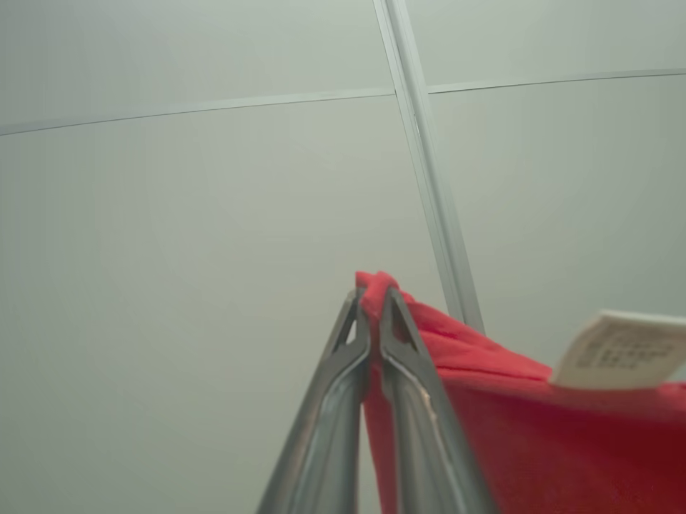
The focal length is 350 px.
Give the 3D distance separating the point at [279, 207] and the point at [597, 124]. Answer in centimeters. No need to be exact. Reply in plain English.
Somewhere around 78 cm.
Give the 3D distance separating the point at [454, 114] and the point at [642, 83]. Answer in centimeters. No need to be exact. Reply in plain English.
Somewhere around 55 cm.
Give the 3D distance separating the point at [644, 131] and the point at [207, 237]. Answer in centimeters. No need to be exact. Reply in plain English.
Somewhere around 105 cm.
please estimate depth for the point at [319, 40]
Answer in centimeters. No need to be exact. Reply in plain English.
About 75 cm from the camera.
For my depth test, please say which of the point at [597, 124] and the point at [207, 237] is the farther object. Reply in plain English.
The point at [597, 124] is deeper.
